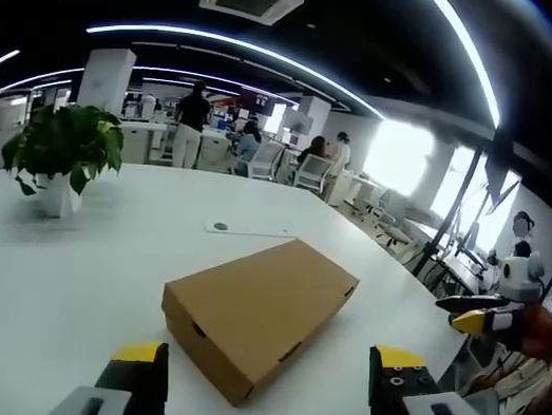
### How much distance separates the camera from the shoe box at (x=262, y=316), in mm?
235 mm.

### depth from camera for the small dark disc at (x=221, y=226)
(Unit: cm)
60.2 cm.

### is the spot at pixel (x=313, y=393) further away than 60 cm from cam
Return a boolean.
False

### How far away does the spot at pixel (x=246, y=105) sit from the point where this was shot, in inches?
115.4 in.

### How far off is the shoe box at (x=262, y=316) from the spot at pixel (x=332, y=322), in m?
0.218 m.

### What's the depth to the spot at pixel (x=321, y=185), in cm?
321.4 cm.

